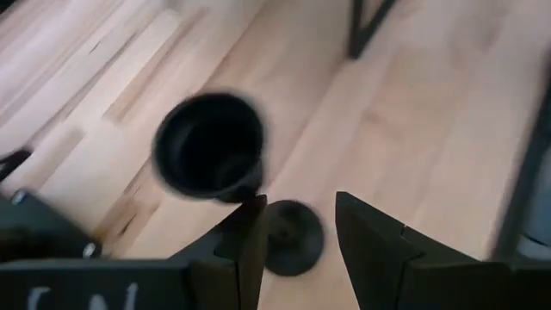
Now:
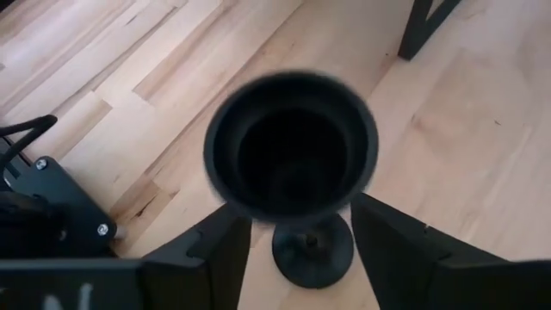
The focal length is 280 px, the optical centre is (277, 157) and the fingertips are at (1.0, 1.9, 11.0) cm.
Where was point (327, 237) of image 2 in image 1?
[297, 227]
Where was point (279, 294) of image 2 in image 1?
[266, 284]
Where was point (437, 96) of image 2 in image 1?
[384, 90]
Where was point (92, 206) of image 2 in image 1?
[75, 230]
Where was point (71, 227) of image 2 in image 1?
[56, 253]
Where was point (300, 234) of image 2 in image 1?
[274, 227]
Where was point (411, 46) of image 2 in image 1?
[355, 45]
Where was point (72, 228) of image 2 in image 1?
[58, 254]
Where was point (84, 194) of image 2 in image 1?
[65, 220]
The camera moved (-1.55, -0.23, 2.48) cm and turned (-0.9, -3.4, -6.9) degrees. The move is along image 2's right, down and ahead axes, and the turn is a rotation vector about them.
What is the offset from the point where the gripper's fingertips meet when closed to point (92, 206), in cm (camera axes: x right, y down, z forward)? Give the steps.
Match in image 1: (75, 230)
Lens distortion: small
Without the rotation = (75, 230) rotated by (0.9, 3.4, 6.9) degrees = (93, 200)
Shift in y = 200 - 206 = -6 px, too small to triangulate
Depth by eye: about 26.1 cm
Right of the camera: about -17.5 cm
Down from the camera: about 4.6 cm
From the fingertips = (right, down, depth) - fingertips = (-17.5, 4.6, 26.1) - (1.0, 1.9, 11.0) = (-18.5, 2.7, 15.1) cm
Between the fingers? no
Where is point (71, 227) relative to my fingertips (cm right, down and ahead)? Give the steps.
Match in image 1: (56, 253)
Lens distortion: small
Without the rotation = (56, 253) rotated by (0.9, 3.4, 6.9) degrees = (74, 219)
Shift in y = 219 - 227 = -8 px, too small to triangulate
Depth by eye: about 25.5 cm
Right of the camera: about -19.1 cm
Down from the camera: about 6.5 cm
From the fingertips = (right, down, depth) - fingertips = (-19.1, 6.5, 25.5) - (1.0, 1.9, 11.0) = (-20.1, 4.6, 14.5) cm
Between the fingers? no
